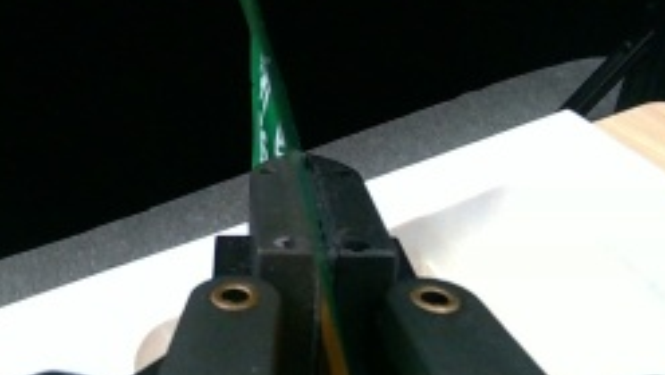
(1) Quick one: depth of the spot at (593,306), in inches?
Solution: 13.0 in
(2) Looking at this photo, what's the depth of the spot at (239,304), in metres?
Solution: 0.070 m
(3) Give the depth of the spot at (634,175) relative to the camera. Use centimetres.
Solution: 46.6 cm
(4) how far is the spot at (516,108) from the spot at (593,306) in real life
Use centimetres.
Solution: 122.8 cm
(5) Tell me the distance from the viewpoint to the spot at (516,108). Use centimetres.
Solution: 149.1 cm
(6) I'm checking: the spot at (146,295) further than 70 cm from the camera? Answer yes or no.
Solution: No
